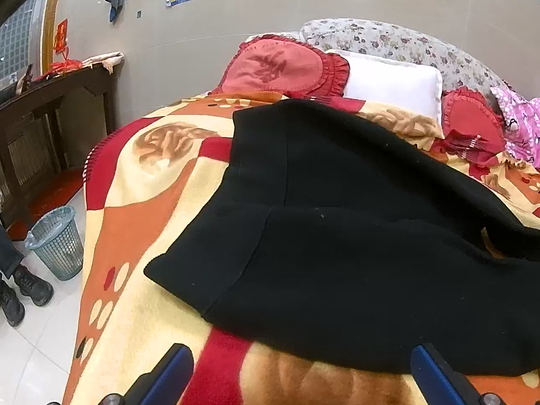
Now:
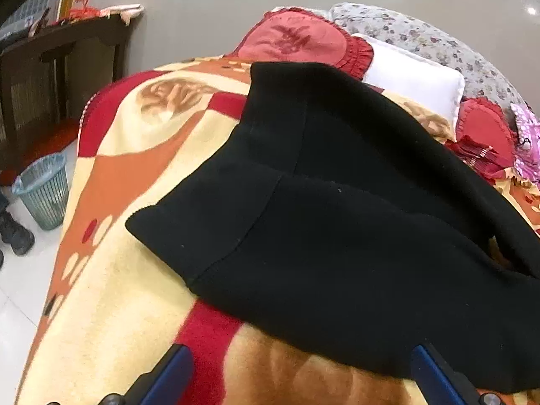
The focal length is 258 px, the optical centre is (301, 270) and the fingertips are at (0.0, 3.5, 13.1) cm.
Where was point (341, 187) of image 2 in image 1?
[324, 212]
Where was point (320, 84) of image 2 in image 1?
[297, 117]
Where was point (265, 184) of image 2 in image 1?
[257, 220]
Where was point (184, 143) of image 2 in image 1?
[183, 191]
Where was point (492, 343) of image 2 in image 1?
[491, 331]
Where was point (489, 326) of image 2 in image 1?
[486, 315]
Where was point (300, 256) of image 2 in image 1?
[295, 279]
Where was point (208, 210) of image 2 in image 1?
[211, 250]
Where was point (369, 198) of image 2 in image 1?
[352, 216]
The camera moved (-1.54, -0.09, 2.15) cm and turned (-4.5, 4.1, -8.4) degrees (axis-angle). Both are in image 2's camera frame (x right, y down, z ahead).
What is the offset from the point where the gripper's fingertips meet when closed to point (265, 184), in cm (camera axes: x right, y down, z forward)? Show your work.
Match in image 1: (257, 220)
Lens distortion: small
Without the rotation = (257, 220) rotated by (4.5, -4.1, 8.4) degrees = (246, 190)
Parallax in x = 246 − 265 = -19 px
Pixels from centre = 246 − 301 = -55 px
Depth = (focal length × move right − pixels from centre × move ahead) / parallax = (258 × (-1.54) − (-55) × 2.15) / (-19) = (-397.32 − (-118.25)) / (-19) = -279.07 / (-19) = 14.7 cm
Right of the camera ≈ -2.1 cm
Down from the camera ≈ -5.1 cm
Offset = (right, down, depth) − fingertips = (-2.1, -5.1, 14.7) − (0.0, 3.5, 13.1) = (-2.1, -8.6, 1.6) cm
Between the fingers? no
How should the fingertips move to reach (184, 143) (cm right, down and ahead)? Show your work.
Match in image 1: (183, 191)
Lens distortion: too large to triangulate
Depth ≈ 18.5 cm
Right of the camera ≈ -10.0 cm
Down from the camera ≈ -10.8 cm
Offset = (right, down, depth) − fingertips = (-10.0, -10.8, 18.5) − (0.0, 3.5, 13.1) = (-10.0, -14.3, 5.4) cm
Between the fingers? no
